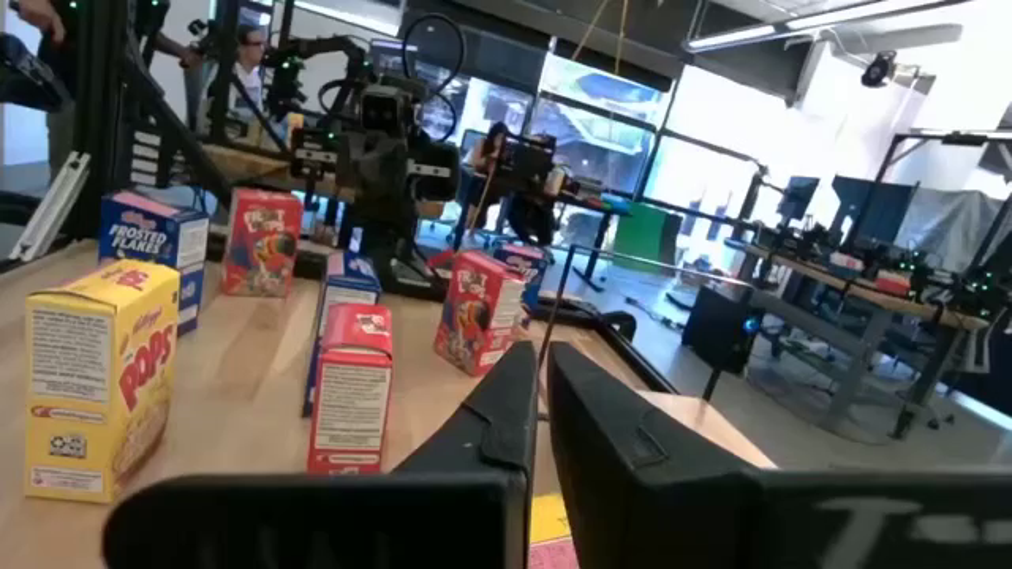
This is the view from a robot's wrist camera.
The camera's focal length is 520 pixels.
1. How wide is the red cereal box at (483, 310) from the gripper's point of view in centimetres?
8.4
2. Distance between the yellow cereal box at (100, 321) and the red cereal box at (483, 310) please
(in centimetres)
35.1
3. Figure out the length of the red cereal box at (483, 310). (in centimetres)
12.6
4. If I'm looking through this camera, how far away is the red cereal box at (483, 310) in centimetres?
55.6
